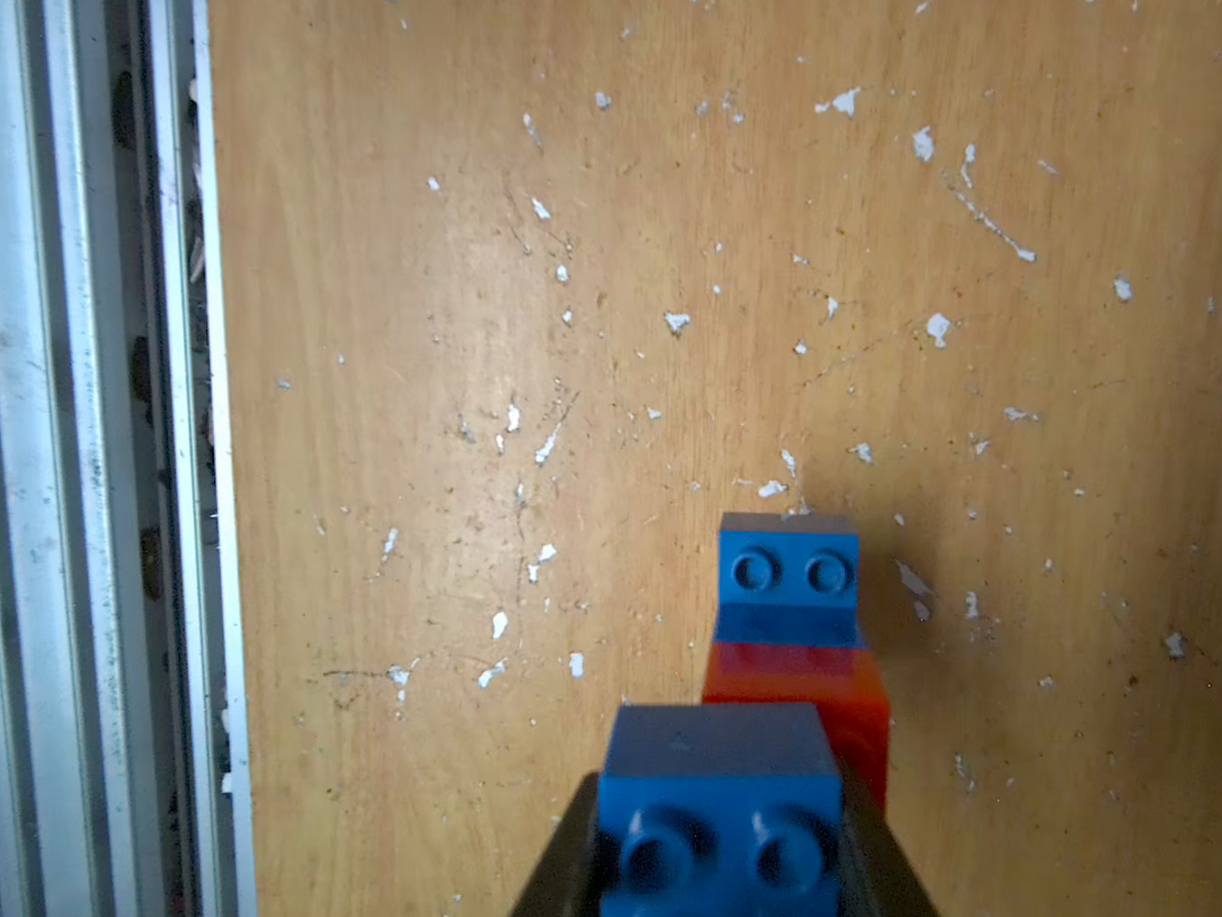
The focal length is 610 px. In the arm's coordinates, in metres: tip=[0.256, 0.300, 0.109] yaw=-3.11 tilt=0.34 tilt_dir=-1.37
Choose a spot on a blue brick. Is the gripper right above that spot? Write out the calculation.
Blue brick: pixel (720, 787)
Where the gripper would land: (702, 803)
Error right in the image ≈ 0.003 m
Error up in the image ≈ 0.015 m
Image right, in the arm's axes = (cos(yaw), sin(yaw)) = (cos(-3.11), sin(-3.11)) = (-1.000, -0.032)
Image up, in the arm's axes = (-sin(yaw), cos(yaw)) = (0.032, -1.000)
Move = error right × image right + error up × image up = 0.003 × (-1.000, -0.032) + 0.015 × (0.032, -1.000) = (-0.003, -0.015) m
Goal = tip + move = (0.256, 0.300) + (-0.003, -0.015) = (0.253, 0.285) m
Distance to move = √((-0.003)² + (-0.015)²) = 0.015 m
Lined up (within 0.02 m)? 0.015 < 0.02, so yes
